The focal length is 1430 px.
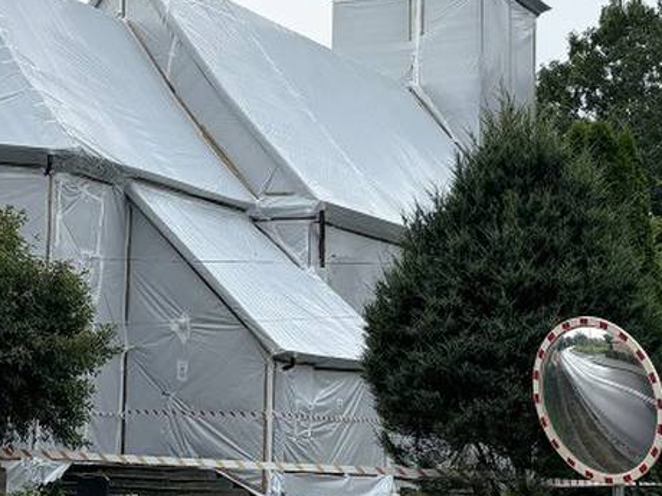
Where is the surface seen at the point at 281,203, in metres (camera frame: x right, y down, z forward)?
(-1.01, -0.91, 29.13)

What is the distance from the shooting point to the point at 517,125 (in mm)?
12797

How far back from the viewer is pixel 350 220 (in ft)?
98.8

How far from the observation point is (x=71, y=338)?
13.8 meters

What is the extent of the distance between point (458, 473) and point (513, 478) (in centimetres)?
48

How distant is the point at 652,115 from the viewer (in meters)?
47.0

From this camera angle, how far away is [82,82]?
88.6 feet

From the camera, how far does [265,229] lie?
29.6 metres

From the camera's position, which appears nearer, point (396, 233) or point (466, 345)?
point (466, 345)

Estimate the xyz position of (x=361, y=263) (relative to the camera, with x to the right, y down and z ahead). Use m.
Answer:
(0.67, 0.34, 30.98)

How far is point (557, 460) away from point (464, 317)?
1508mm

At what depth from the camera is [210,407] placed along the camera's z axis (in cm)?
2503

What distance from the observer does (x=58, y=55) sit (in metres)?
27.1

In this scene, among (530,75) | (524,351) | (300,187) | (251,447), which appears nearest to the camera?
(524,351)

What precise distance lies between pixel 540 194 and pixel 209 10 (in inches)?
823

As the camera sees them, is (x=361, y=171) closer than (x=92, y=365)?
No

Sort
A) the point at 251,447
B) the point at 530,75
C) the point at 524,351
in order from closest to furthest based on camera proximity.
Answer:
the point at 524,351 < the point at 251,447 < the point at 530,75

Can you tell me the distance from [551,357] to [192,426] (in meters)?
19.3

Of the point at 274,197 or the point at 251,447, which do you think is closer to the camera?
the point at 251,447

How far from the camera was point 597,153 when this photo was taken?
1625cm

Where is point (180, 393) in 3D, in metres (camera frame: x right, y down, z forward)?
(-2.66, 2.57, 25.31)

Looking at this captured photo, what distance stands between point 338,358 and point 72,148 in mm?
5923

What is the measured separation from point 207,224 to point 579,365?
69.3ft
